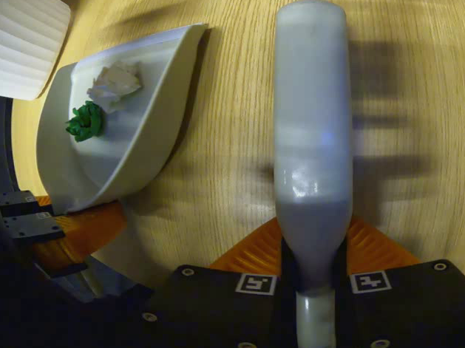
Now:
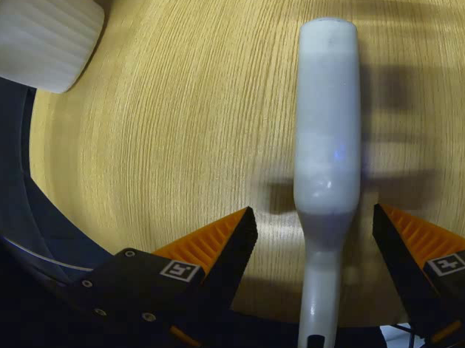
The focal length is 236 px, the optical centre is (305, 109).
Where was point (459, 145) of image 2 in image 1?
[456, 135]
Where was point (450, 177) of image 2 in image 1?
[448, 170]
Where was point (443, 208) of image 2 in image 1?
[441, 204]
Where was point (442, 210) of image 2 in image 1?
[441, 205]
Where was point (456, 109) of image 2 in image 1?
[451, 96]
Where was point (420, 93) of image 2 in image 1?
[412, 79]
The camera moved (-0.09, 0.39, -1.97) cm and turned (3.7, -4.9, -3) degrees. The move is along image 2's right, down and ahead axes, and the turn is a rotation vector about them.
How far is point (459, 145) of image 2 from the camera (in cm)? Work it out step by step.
Same point in image 1: (456, 135)
Lens distortion: too large to triangulate
Depth by eye ≈ 13.9 cm
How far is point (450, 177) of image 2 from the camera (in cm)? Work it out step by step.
Same point in image 1: (448, 170)
Lens distortion: too large to triangulate
Depth by eye ≈ 13.6 cm
